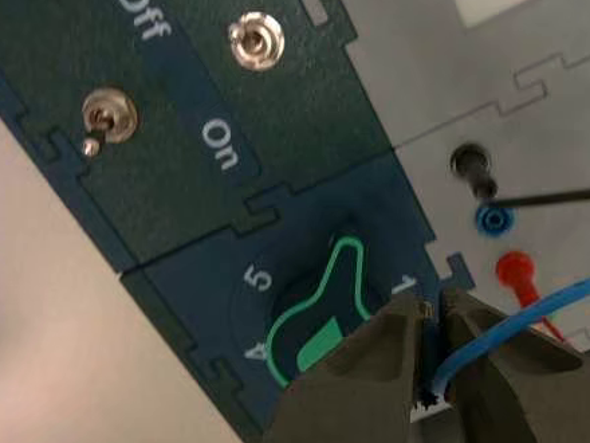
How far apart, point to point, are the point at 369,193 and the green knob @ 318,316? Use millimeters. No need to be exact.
About 45mm
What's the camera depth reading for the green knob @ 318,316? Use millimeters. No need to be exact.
About 195mm
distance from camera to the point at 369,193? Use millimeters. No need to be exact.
About 193mm
